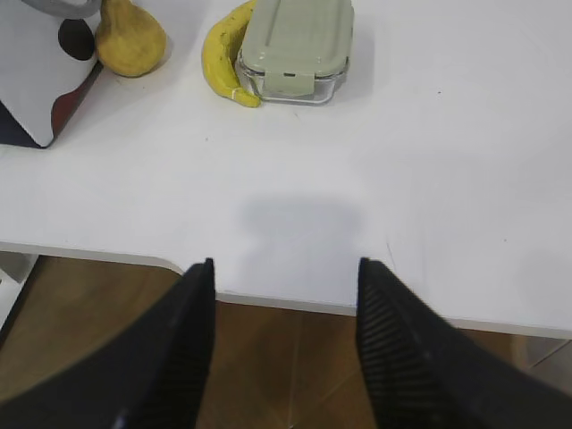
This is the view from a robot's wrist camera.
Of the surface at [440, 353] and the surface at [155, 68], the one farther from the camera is the surface at [155, 68].
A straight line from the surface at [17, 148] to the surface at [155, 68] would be 6 inches long.
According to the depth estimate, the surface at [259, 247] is 14 inches from the camera.
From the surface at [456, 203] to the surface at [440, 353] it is 13 inches.
